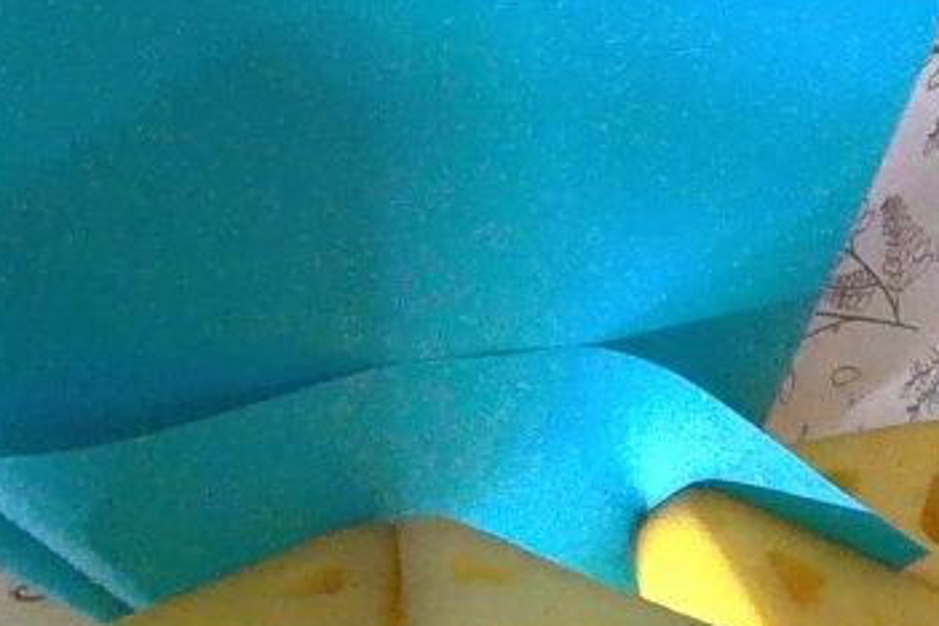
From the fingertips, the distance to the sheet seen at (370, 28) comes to 5.1 cm.
